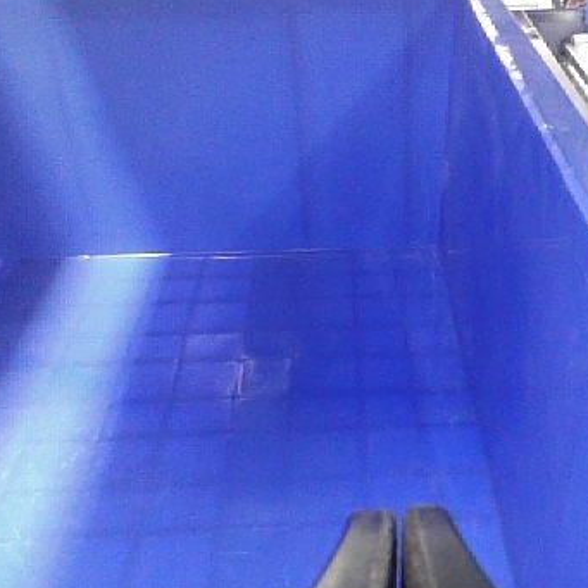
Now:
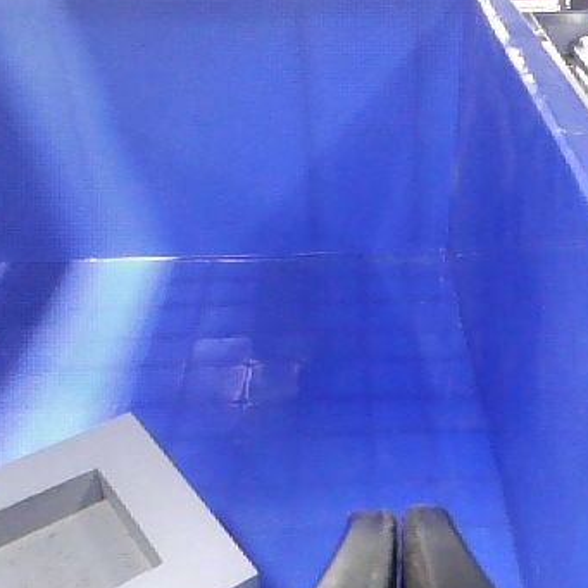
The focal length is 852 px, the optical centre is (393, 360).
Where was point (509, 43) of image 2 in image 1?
[498, 41]
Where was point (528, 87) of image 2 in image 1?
[515, 83]
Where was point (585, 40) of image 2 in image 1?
[577, 38]
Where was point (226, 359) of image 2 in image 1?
[219, 355]
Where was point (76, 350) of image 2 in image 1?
[70, 347]
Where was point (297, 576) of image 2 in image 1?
[291, 572]
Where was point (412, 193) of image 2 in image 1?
[404, 190]
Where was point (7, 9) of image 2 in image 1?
[1, 7]
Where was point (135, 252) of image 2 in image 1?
[128, 249]
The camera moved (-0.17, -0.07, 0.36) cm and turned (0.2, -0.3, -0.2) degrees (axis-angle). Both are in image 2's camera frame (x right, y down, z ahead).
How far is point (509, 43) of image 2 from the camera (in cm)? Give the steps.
Match in image 1: (498, 41)
Lens distortion: small
Corrected for the turn = (498, 41) rotated by (-0.2, 0.3, 0.2) degrees = (503, 45)
Disparity in x = 503 − 509 = -6 px, too small to triangulate
Depth by eye ≈ 36.7 cm
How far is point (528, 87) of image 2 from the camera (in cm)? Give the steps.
Match in image 1: (515, 83)
Lens distortion: small
Corrected for the turn = (515, 83) rotated by (-0.2, 0.3, 0.2) degrees = (520, 87)
Disparity in x = 520 − 528 = -8 px, too small to triangulate
Depth by eye ≈ 32.0 cm
